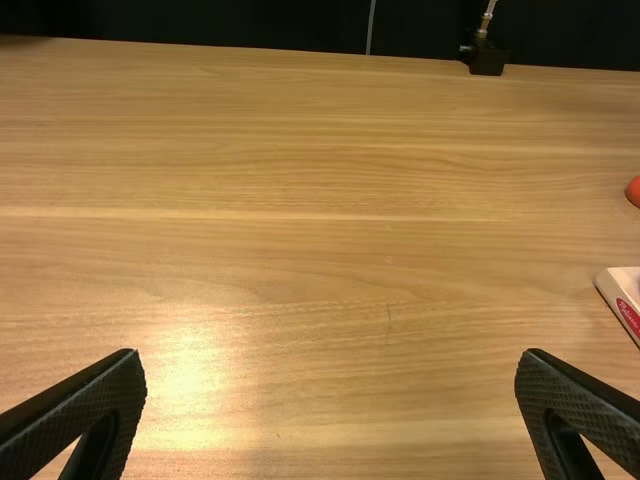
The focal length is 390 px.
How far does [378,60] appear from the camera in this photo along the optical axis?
0.555 meters

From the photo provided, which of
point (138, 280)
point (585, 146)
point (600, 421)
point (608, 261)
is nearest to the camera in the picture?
point (600, 421)

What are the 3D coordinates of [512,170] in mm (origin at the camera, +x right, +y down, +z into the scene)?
(184, -66, 379)

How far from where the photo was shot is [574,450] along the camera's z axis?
65mm

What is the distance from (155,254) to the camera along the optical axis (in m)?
0.270

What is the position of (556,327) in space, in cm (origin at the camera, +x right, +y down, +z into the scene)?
(15.1, 5.8, 25.1)

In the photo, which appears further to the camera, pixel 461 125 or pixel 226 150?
pixel 461 125

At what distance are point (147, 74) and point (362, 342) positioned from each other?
42.1cm

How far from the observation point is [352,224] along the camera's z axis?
307 mm

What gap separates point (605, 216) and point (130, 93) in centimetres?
49.2

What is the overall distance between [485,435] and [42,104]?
1.598ft

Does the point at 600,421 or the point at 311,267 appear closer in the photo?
the point at 600,421

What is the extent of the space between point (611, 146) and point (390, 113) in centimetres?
24.7

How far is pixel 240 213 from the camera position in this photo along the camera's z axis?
1.005 feet

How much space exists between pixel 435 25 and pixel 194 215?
0.456 m

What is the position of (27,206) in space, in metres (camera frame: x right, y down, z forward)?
(-0.225, -0.024, 0.294)

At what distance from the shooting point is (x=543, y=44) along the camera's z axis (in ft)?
1.888

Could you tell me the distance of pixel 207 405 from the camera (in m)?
0.200

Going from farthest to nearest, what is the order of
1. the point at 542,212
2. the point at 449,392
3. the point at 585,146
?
the point at 585,146, the point at 542,212, the point at 449,392

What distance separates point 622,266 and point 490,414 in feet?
0.591

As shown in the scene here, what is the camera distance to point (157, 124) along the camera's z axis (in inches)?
15.36

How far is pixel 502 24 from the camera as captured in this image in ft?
1.821

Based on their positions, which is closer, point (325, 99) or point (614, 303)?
point (614, 303)
